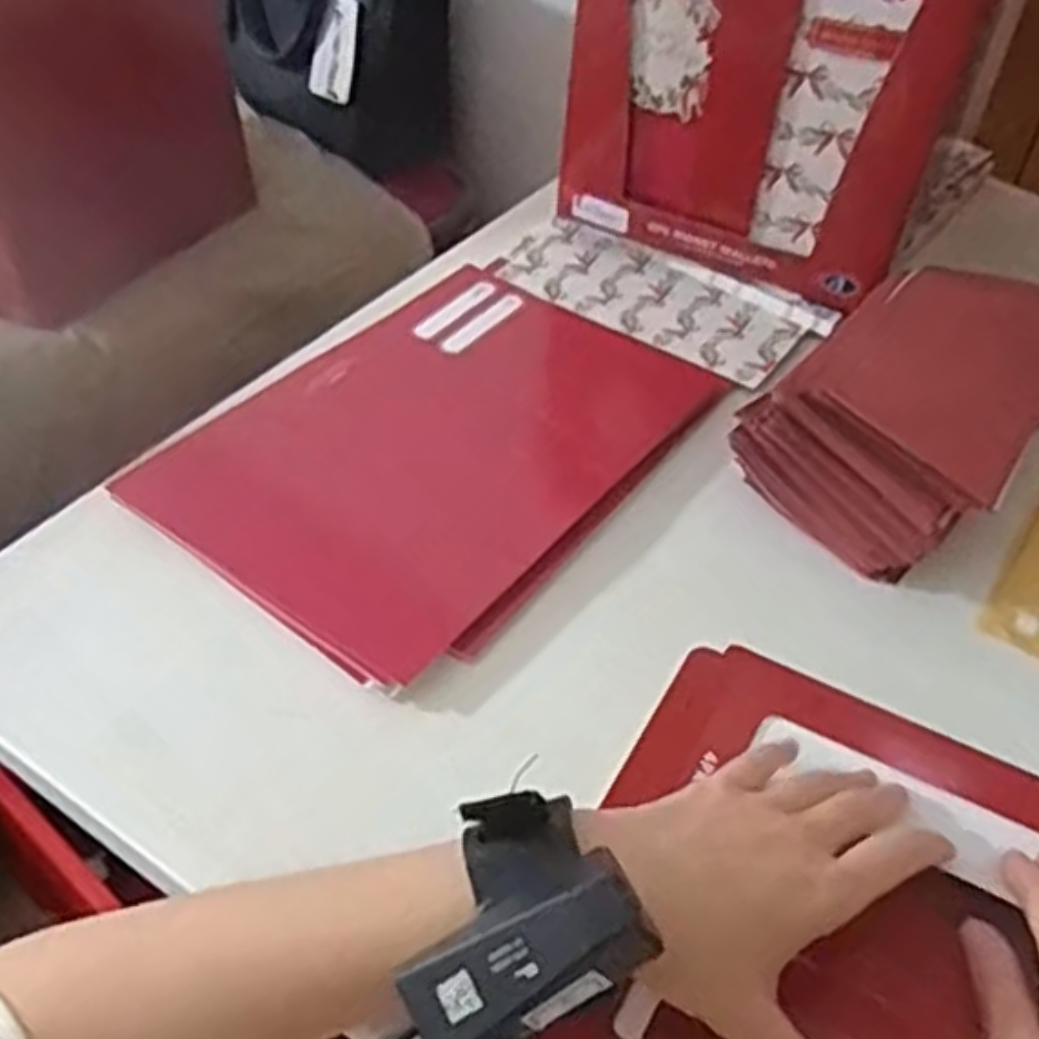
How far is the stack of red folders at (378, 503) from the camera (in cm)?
56.5
